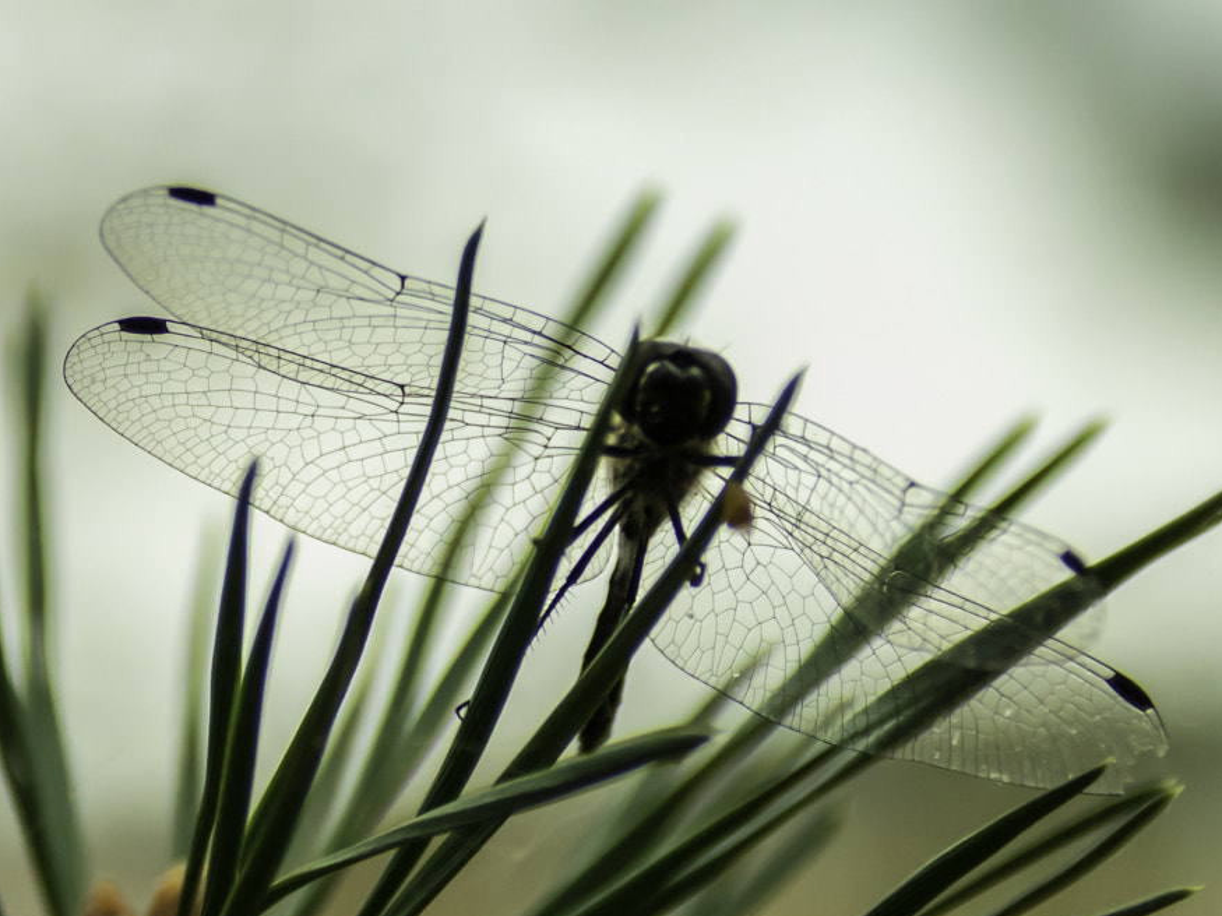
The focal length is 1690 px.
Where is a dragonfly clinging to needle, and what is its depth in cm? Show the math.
Position in the image: (513, 443)
Edges: (109, 246), (1165, 735)
Apparent size = √((1165 − 109)² + (735 − 246)²) = 1164 px
Actual size ≈ 5.5 cm
Depth = focal length × actual size ÷ apparent size = 1690 × 5.5 ÷ 1164 = 8.0 cm
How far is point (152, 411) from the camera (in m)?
0.08
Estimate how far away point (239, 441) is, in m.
0.08
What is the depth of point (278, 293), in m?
0.10
